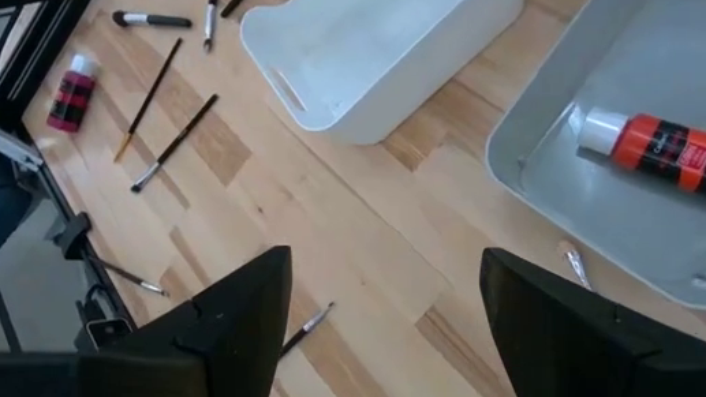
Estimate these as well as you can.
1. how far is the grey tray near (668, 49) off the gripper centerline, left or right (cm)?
20.1 cm to the right
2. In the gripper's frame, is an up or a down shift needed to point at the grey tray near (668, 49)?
up
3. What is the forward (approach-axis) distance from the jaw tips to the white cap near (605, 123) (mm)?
approx. 177 mm
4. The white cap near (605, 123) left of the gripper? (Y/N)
N
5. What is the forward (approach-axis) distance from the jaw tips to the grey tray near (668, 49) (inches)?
approx. 8.2 in
